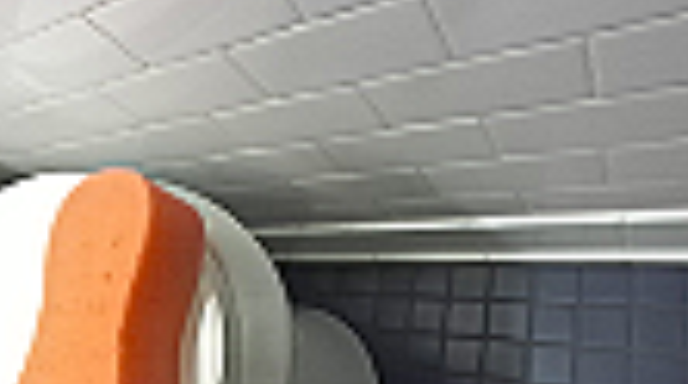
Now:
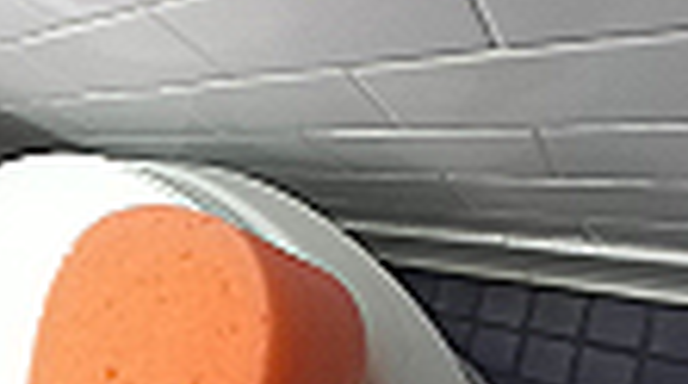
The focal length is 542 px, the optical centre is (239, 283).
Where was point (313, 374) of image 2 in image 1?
[172, 233]
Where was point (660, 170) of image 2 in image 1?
[389, 161]
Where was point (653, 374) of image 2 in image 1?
[457, 310]
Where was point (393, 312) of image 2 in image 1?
[232, 233]
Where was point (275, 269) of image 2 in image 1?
[153, 189]
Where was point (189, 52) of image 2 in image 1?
[120, 111]
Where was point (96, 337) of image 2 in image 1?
[76, 234]
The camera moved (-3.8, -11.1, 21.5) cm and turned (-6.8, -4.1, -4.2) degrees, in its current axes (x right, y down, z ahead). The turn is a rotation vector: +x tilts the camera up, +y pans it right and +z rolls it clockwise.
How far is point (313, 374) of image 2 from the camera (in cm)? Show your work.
Same point in image 1: (172, 233)
Lens distortion: small
Without the rotation = (172, 233) rotated by (6.8, 4.1, 4.2) degrees = (216, 164)
Shift in y = 164 − 374 = -210 px
Pixels from centre = 164 − 283 = -119 px
Depth = (focal length × move down − pixels from centre × move ahead) ÷ shift = (542 × (-11.1) − (-119) × 21.5) ÷ (-210) = (-6016.2 − (-2558.5)) ÷ (-210) = -3457.7 ÷ (-210) = 16.5 cm
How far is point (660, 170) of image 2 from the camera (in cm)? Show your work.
Same point in image 1: (389, 161)
Lens distortion: small
Without the rotation = (389, 161) rotated by (6.8, 4.1, 4.2) degrees = (449, 101)
Shift in x = 449 − 660 = -211 px
Pixels from centre = 449 − 239 = 210 px
Depth = (focal length × move right − pixels from centre × move ahead) ÷ shift = (542 × (-3.8) − 210 × 21.5) ÷ (-211) = (-2059.6 − 4515) ÷ (-211) = -6574.6 ÷ (-211) = 31.2 cm
